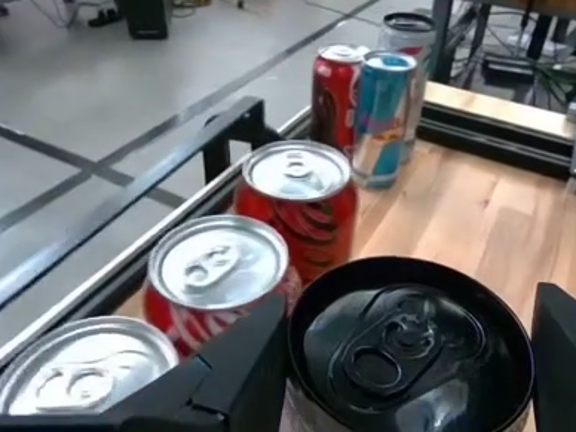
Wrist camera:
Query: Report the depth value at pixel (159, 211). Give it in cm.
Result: Looks like 187.6 centimetres.
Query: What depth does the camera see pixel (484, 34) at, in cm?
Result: About 258.3 centimetres.
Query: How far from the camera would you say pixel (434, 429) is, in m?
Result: Close to 0.082 metres.
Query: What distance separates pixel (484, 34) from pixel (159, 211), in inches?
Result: I get 77.9 inches.
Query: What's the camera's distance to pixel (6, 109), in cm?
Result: Maybe 253.0 centimetres.
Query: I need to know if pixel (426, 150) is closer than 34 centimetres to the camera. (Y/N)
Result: N.
